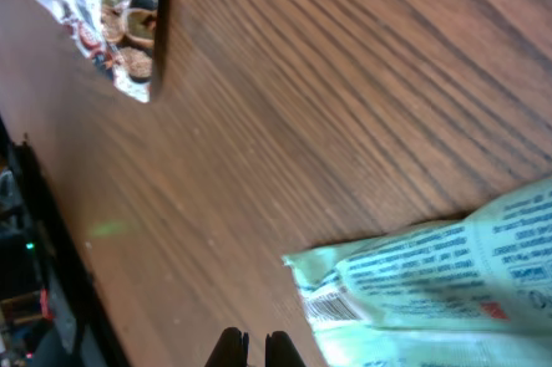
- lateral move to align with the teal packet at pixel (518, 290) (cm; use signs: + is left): -6.1
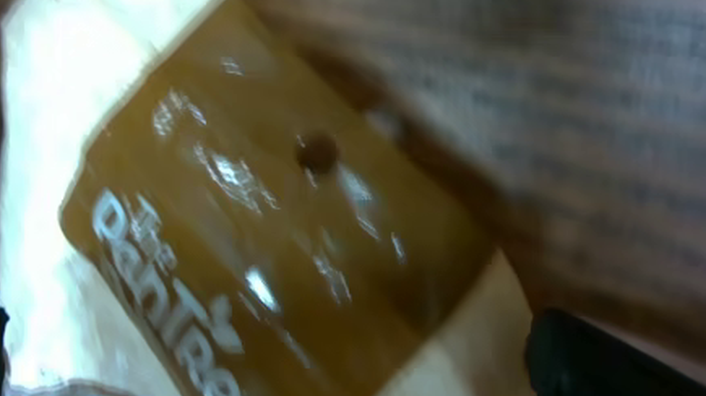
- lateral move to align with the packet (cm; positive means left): +0.4
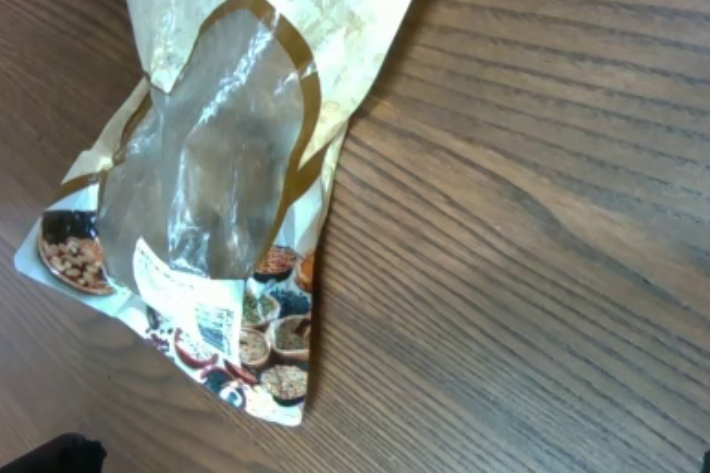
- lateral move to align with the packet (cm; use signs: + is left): +8.2
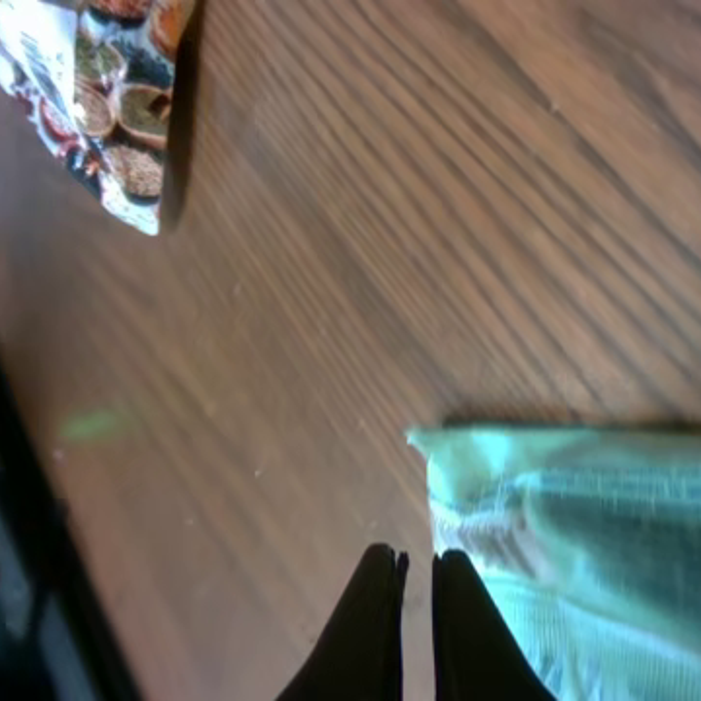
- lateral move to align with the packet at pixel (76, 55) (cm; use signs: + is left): +10.1
